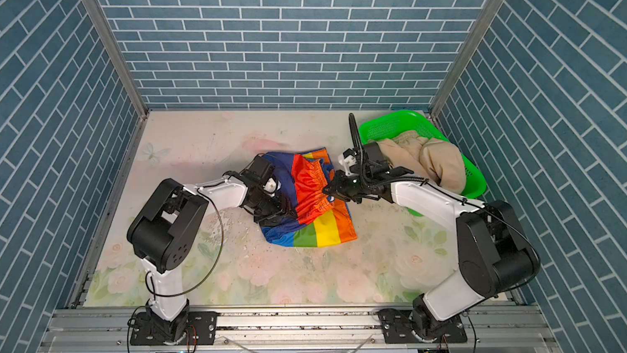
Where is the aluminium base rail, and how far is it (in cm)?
(529, 328), 76.5 cm
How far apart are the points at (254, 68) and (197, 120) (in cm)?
31.6
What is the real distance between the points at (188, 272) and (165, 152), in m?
0.445
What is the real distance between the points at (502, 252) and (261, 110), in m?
0.958
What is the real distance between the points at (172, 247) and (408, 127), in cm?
92.4
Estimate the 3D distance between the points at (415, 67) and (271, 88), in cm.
54.4
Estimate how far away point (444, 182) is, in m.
0.912
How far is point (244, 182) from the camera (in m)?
0.696
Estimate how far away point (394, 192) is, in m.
0.652
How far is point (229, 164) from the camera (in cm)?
108.8
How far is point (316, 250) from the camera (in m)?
0.874
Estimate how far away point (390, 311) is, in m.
0.769
